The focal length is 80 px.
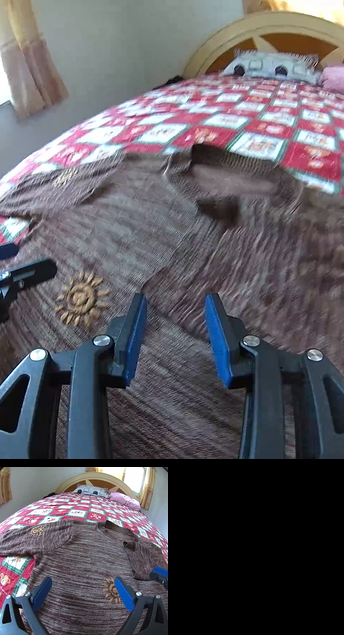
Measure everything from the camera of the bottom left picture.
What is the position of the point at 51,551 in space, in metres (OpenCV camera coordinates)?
(-0.075, -0.001, 0.174)

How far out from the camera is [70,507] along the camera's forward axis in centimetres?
41.2

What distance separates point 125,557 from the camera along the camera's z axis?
19.4 cm

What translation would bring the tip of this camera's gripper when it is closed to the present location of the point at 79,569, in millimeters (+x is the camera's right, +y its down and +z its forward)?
(-7, -5, 24)

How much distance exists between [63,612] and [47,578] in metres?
0.059

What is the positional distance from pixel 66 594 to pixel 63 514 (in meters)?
0.332

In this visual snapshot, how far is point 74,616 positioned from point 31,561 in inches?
5.67

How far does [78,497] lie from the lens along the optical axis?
0.783m

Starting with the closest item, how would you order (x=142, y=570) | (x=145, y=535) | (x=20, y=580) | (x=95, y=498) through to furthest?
1. (x=20, y=580)
2. (x=142, y=570)
3. (x=145, y=535)
4. (x=95, y=498)

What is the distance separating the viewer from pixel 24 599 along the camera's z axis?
4.9 centimetres

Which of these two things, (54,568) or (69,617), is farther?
(54,568)

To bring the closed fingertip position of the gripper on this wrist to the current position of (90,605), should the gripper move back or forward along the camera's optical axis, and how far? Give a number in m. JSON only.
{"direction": "back", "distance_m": 0.024}

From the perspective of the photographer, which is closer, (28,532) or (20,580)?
(20,580)

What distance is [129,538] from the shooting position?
0.266 m

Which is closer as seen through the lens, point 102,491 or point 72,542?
point 72,542

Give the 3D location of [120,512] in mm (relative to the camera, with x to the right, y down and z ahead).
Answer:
(308, -326, 555)

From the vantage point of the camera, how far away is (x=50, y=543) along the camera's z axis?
7.59 inches

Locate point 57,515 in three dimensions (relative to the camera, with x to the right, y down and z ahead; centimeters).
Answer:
(-12.0, -16.6, 32.4)

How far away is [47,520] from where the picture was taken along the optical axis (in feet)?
0.950

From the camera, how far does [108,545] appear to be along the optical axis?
0.716 ft

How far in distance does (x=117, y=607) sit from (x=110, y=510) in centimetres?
57.4

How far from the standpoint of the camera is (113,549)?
0.685 feet

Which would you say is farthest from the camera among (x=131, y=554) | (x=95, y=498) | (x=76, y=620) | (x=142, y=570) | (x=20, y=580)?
(x=95, y=498)

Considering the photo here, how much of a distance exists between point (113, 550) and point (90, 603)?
5.86 inches

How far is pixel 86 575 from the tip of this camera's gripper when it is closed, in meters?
0.018

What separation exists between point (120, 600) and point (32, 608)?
13.8 centimetres

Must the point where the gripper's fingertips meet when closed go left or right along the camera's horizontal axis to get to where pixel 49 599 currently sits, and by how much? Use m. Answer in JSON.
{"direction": "left", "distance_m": 0.053}
